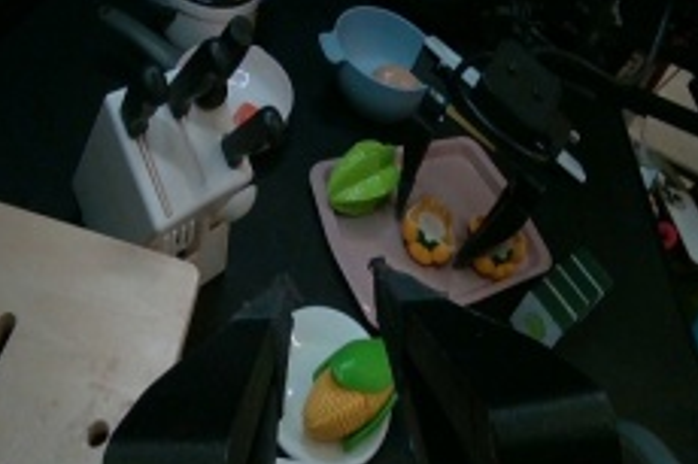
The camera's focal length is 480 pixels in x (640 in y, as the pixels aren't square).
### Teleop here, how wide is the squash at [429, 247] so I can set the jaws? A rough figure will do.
Looks like 5 cm.

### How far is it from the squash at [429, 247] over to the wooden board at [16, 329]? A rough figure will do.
About 29 cm.

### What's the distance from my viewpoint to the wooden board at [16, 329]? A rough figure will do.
Close to 20 cm.

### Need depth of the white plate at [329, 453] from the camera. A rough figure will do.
Around 30 cm.

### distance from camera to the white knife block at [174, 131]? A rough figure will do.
It's roughly 27 cm from the lens.

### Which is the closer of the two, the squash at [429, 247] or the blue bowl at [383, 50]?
The squash is closer.

